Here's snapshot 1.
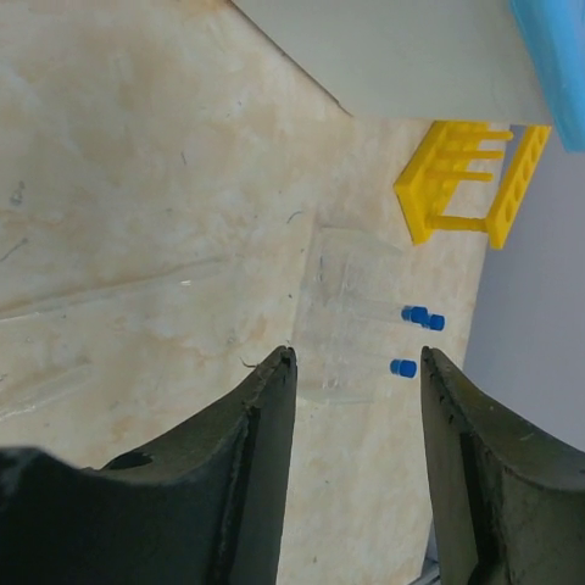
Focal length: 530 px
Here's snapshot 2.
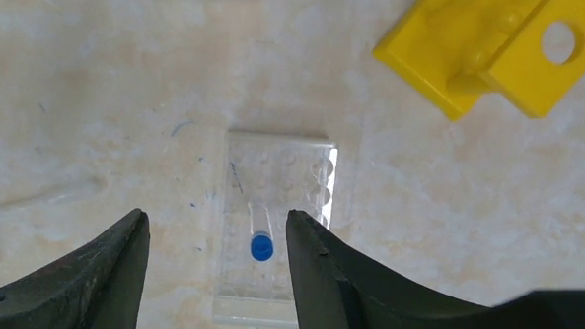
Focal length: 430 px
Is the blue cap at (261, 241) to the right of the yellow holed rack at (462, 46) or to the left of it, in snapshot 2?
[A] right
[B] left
[B] left

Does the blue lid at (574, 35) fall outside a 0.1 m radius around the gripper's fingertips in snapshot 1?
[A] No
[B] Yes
[B] Yes

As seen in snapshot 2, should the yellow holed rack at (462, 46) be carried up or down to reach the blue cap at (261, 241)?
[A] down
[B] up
[A] down

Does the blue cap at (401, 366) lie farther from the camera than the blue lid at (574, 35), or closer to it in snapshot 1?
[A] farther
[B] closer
[A] farther

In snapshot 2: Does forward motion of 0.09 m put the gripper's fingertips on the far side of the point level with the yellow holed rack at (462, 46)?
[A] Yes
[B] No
[B] No

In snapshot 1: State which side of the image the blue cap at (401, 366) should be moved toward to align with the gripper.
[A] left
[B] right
[A] left

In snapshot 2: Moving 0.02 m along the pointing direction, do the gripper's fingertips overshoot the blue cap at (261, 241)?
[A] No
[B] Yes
[A] No

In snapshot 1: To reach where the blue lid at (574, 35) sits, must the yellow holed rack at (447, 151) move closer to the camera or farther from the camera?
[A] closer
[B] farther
[A] closer

